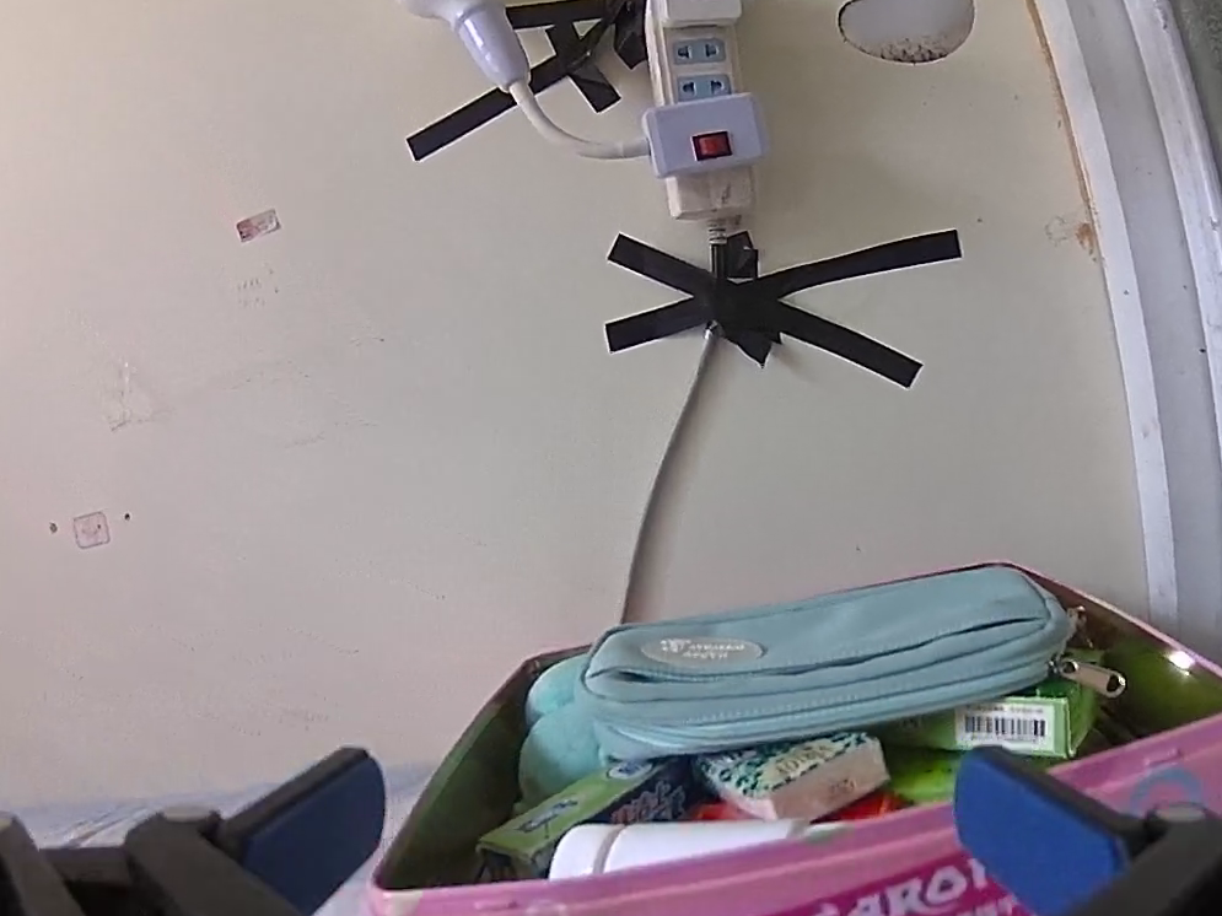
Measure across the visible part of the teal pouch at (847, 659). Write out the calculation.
Actual span ≈ 22.5 cm
Edges: (575, 706), (1072, 622)
Span in pixels = sqrt((1072 - 575)^2 + (706 - 622)^2) = 504 px
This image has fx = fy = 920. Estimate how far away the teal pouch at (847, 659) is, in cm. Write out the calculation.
Distance = focal length * actual span / span in pixels = 920 * 22.5 / 504 = 41.1 cm
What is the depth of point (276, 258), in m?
0.57
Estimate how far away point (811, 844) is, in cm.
25.4
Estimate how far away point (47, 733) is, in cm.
63.3
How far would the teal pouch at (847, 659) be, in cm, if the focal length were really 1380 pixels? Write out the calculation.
Distance = focal length * actual span / span in pixels = 1380 * 22.5 / 504 = 61.6 cm
